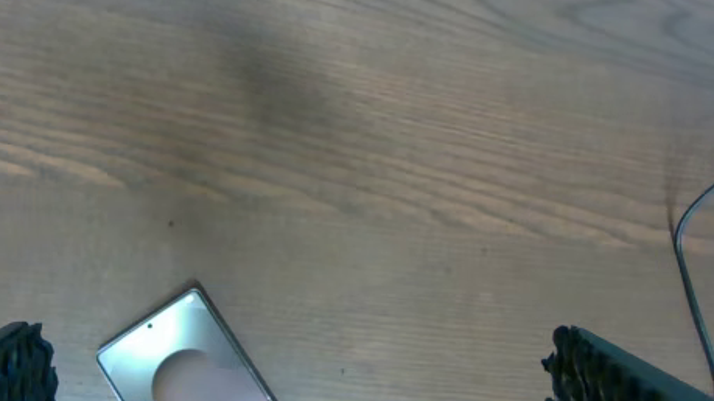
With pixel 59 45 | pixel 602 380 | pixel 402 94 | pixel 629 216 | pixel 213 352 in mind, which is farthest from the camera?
pixel 629 216

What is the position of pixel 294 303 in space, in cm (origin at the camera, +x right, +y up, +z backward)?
(-4.6, -7.5, -37.1)

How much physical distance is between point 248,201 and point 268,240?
0.109 ft

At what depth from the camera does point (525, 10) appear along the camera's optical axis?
1.722 feet

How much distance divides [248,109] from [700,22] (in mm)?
546

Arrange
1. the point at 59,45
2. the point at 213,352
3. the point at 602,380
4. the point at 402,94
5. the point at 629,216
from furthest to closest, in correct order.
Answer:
1. the point at 629,216
2. the point at 402,94
3. the point at 59,45
4. the point at 213,352
5. the point at 602,380

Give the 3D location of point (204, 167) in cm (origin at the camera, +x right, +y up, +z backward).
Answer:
(-11.6, 2.5, -37.4)

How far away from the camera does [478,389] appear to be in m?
0.402

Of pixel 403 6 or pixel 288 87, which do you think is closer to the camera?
pixel 288 87

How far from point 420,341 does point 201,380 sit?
165 millimetres

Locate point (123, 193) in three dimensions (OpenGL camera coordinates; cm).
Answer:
(-16.8, 0.5, -34.9)

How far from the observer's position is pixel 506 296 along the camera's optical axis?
431mm

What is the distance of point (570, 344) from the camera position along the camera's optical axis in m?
0.095

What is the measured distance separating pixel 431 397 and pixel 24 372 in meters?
0.344

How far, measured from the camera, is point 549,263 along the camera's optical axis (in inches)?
17.84

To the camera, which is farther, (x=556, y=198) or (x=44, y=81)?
(x=556, y=198)

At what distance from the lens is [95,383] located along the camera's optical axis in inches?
12.39

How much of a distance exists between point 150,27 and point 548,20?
393 mm

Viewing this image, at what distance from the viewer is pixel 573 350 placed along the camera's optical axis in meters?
0.094

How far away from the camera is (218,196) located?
0.372m

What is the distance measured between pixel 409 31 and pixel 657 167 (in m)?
0.281

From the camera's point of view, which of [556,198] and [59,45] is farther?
[556,198]

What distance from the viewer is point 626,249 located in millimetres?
485
